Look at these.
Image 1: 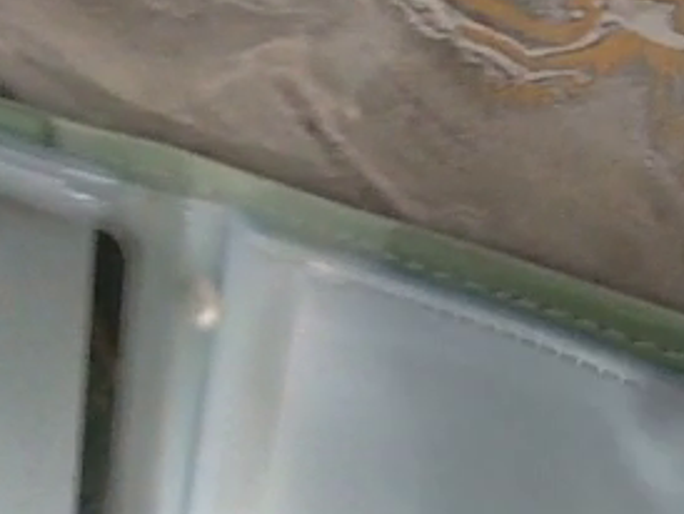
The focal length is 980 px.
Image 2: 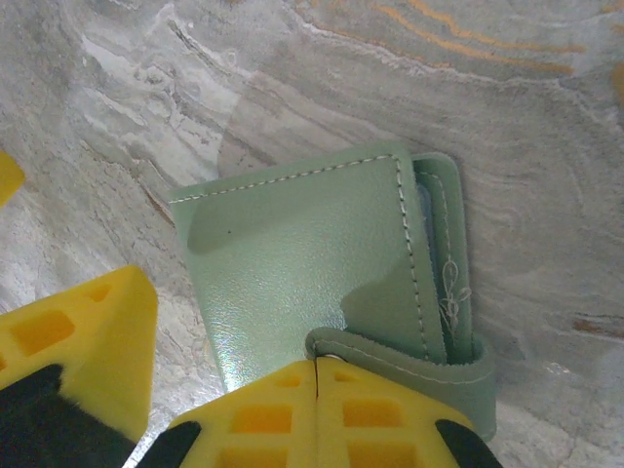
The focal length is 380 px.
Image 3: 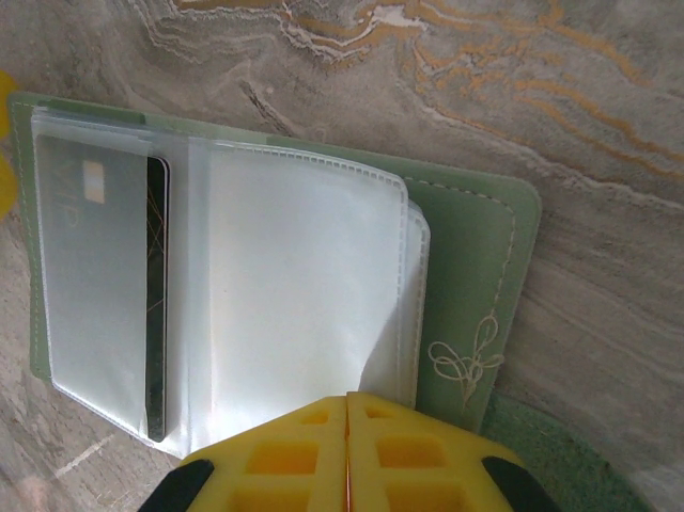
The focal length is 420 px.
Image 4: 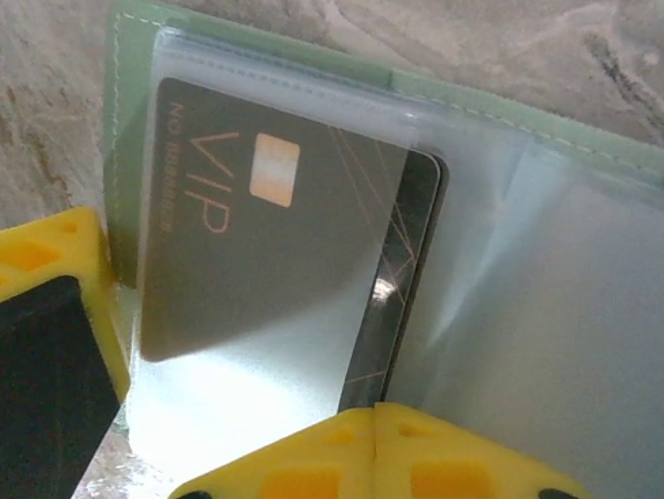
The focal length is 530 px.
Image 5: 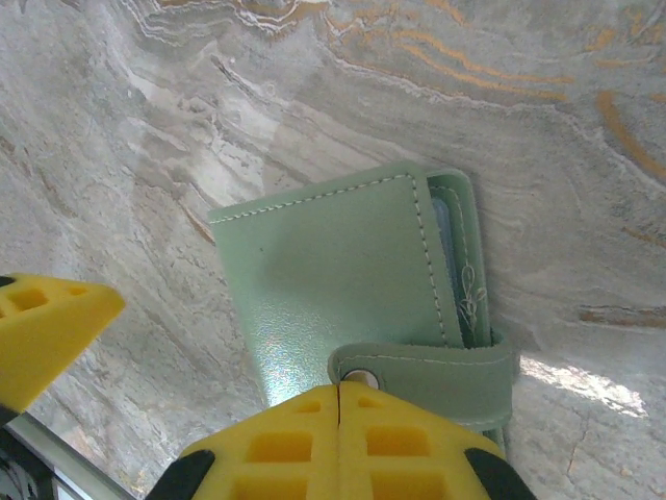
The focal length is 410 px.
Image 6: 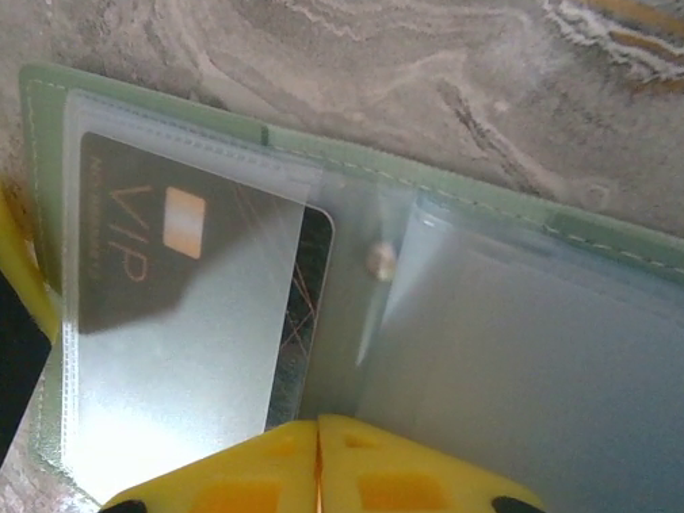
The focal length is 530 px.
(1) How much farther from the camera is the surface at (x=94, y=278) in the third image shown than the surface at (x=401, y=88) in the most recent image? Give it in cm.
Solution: 4.6 cm
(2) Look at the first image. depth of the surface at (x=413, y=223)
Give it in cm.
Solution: 10.2 cm
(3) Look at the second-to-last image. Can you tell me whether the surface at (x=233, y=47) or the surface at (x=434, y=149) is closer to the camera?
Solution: the surface at (x=434, y=149)
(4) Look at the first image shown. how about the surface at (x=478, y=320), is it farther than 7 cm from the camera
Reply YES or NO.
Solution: YES
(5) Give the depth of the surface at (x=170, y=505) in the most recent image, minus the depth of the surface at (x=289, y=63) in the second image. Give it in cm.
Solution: -3.3 cm
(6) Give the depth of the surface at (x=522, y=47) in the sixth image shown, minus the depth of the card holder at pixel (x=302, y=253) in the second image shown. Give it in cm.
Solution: -2.3 cm
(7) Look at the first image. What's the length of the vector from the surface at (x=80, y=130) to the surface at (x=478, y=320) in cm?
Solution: 5.4 cm
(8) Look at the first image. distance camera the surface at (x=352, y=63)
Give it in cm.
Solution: 10.2 cm
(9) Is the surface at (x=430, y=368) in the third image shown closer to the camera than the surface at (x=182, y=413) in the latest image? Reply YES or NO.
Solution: YES
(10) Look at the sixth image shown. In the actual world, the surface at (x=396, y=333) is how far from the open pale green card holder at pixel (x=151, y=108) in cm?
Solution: 6.1 cm
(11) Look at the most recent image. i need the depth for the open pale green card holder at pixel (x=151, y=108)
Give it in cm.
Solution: 9.7 cm
